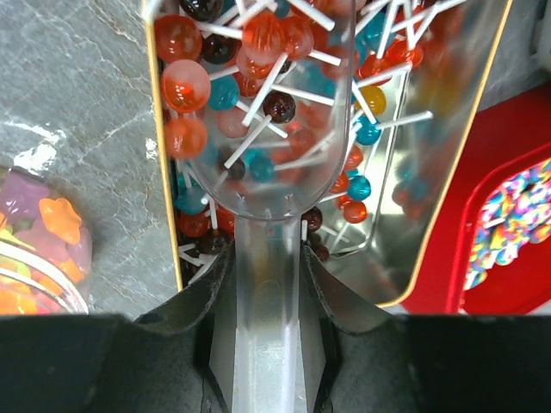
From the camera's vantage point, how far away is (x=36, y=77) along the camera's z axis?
0.12 meters

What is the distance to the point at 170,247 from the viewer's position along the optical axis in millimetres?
184

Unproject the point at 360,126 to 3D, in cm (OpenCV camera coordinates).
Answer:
(4.1, -3.8, 15.9)

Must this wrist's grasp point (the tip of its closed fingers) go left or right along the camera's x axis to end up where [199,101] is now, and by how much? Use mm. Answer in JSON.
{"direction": "left", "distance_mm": 22}

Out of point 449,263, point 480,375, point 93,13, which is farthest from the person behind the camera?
point 449,263

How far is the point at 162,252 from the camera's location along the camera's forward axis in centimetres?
18.4

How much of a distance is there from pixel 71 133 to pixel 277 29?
0.09 meters

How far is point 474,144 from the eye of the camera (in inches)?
7.87

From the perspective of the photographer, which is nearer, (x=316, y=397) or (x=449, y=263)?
(x=316, y=397)

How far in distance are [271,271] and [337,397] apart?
6.5 cm

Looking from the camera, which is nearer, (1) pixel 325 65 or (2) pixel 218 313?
(2) pixel 218 313

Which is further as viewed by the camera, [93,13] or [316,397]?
[93,13]

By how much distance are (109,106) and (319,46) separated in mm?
88

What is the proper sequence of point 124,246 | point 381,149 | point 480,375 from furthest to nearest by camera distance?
point 381,149
point 124,246
point 480,375

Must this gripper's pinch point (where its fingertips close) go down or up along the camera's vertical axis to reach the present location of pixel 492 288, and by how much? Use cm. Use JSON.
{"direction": "down", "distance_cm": 5.7}

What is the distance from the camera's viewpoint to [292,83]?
12.6 cm

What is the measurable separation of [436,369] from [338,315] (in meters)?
0.05

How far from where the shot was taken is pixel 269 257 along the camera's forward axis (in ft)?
0.42

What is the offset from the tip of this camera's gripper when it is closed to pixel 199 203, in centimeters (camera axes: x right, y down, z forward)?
(-3.4, -2.3, 1.2)

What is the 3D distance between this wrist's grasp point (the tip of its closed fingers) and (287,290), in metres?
0.02

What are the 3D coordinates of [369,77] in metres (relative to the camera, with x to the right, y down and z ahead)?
(0.042, -0.057, 0.147)

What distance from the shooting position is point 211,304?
0.09 metres

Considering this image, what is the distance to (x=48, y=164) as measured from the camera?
0.459 ft

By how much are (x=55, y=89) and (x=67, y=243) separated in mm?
62

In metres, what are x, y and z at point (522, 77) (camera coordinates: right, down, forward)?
(0.169, -0.089, 0.226)

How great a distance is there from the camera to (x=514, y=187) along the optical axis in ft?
0.86

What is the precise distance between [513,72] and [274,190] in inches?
7.95
